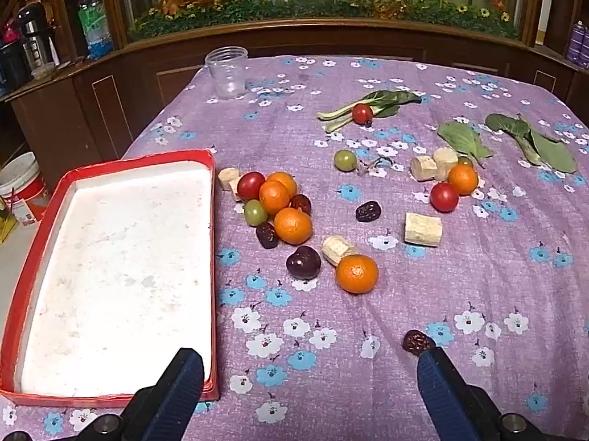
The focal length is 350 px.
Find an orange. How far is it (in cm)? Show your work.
Pixel: (357, 270)
Opposite edges: (336, 274), (378, 274)
Size in pixels = 378 − 336 = 42 px
Actual size ≈ 3.5 cm
Distance from the camera = focal length × actual size / size in pixels = 350 × 3.5 / 42 = 29.2 cm
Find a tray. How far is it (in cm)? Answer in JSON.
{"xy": [114, 288], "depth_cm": 29.7}
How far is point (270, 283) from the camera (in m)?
0.31
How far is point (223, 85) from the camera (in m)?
0.57
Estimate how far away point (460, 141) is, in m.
0.45
